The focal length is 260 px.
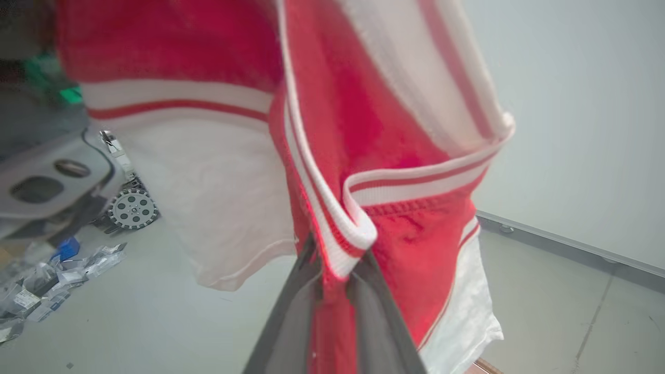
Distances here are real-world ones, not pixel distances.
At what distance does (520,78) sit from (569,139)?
0.528ft

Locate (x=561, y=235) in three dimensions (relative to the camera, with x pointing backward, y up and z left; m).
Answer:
(-0.603, -0.064, -0.557)

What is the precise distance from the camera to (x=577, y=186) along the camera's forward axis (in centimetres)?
53.3

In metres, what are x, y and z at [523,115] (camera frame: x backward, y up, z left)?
(-0.550, 0.207, -0.421)

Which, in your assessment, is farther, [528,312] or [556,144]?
[528,312]

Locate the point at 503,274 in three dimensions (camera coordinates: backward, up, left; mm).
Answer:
(-681, -179, -463)

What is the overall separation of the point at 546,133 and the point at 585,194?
15.4cm

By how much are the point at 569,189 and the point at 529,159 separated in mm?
103

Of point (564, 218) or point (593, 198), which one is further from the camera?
point (564, 218)

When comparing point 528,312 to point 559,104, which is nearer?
point 559,104

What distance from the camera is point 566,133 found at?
0.506m

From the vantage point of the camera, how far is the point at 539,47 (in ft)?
1.554

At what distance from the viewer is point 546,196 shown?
59.1 centimetres

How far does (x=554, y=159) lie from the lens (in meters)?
0.543

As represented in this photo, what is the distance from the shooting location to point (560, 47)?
0.449 m

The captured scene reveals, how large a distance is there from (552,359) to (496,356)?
106 millimetres

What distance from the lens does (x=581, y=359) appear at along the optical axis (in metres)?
0.482

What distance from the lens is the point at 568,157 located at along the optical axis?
20.52 inches

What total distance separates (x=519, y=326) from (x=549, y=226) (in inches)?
10.11

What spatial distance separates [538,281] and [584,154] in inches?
13.29

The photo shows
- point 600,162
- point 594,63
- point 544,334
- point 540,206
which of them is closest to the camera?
point 594,63

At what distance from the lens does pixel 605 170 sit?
1.586ft

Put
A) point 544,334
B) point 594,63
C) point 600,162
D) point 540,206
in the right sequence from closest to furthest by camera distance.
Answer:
point 594,63 → point 600,162 → point 544,334 → point 540,206
